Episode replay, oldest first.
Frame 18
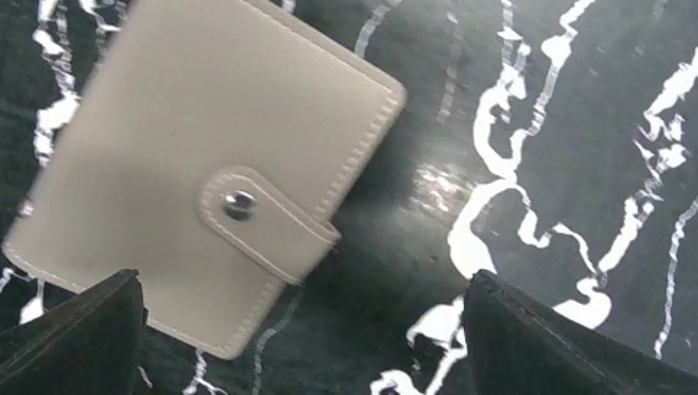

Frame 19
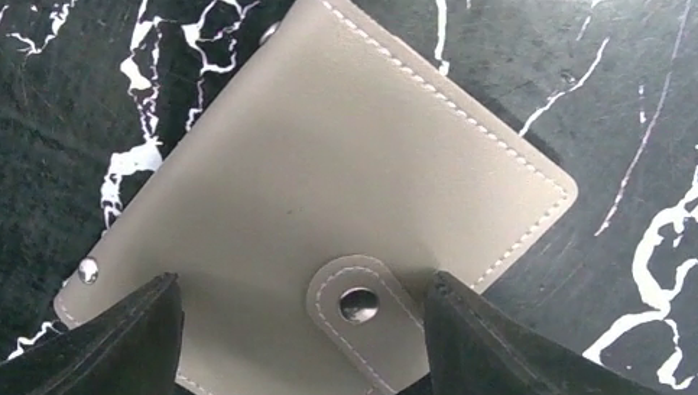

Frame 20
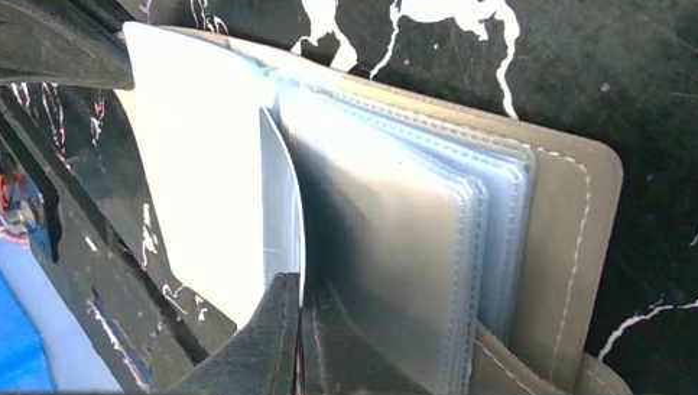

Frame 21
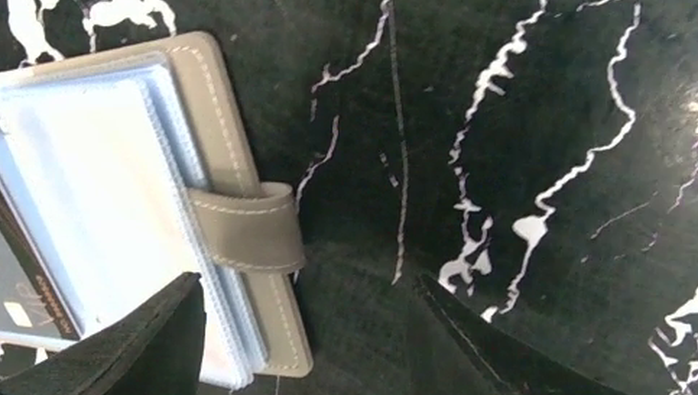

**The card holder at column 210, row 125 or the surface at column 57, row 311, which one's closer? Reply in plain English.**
Comparing the surface at column 57, row 311 with the card holder at column 210, row 125, the nearer to the camera is the card holder at column 210, row 125.

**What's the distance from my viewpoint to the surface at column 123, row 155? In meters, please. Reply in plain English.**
From the viewpoint of this photo, the surface at column 123, row 155 is 0.159 metres away.

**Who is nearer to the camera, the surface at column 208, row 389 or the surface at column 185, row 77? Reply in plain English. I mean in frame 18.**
Between the surface at column 208, row 389 and the surface at column 185, row 77, the lens is nearest to the surface at column 185, row 77.

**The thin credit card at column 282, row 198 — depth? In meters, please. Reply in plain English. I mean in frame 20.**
Looking through the camera, the thin credit card at column 282, row 198 is about 0.154 metres away.

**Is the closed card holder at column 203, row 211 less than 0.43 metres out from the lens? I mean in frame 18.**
Yes

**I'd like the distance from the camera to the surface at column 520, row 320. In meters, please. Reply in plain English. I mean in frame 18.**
The range from the camera to the surface at column 520, row 320 is 0.116 metres.

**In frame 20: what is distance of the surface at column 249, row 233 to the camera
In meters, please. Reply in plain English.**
The picture puts the surface at column 249, row 233 at a depth of 0.174 metres.

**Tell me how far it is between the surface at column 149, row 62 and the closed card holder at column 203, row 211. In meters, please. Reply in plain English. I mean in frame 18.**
The 3D distance between the surface at column 149, row 62 and the closed card holder at column 203, row 211 comes to 0.045 metres.

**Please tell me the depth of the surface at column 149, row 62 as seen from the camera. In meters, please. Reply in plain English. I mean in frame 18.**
The surface at column 149, row 62 lies at roughly 0.175 metres from the camera.

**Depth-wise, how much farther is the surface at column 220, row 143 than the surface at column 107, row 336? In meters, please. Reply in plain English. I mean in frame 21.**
Measured from the camera, the surface at column 220, row 143 sits behind the surface at column 107, row 336 by 0.058 metres.

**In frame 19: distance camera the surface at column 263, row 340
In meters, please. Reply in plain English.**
The camera sees the surface at column 263, row 340 at a depth of 0.158 metres.

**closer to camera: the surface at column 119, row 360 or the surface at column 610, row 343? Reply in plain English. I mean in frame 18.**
In the comparison between the surface at column 119, row 360 and the surface at column 610, row 343, the closer to the camera is the surface at column 610, row 343.

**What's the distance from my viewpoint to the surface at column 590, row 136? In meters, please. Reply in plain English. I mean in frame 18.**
The picture puts the surface at column 590, row 136 at a depth of 0.200 metres.

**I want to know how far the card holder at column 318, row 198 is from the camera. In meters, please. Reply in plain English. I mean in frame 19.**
The estimated depth of the card holder at column 318, row 198 from the camera is 0.140 metres.

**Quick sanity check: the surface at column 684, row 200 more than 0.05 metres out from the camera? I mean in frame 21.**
Yes

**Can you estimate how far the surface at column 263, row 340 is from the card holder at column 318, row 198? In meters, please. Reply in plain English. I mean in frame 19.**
The straight-line distance between the card holder at column 318, row 198 and the surface at column 263, row 340 is 0.043 metres.

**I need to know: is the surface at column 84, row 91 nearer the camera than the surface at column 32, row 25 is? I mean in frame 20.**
No

